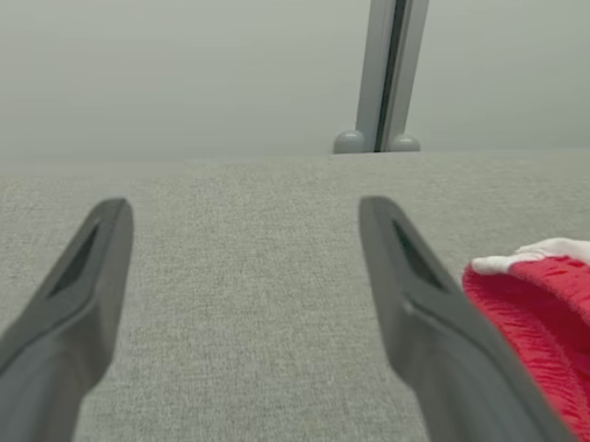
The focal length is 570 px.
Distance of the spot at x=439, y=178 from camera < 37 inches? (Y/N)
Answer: Y
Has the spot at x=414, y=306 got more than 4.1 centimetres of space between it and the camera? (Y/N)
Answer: Y
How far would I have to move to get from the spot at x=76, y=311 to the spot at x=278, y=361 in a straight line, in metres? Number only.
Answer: 0.167
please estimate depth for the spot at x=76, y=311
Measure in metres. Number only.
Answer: 0.076
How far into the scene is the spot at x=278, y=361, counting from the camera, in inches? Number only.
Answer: 9.3
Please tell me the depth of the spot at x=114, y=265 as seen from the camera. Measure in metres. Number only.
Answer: 0.089
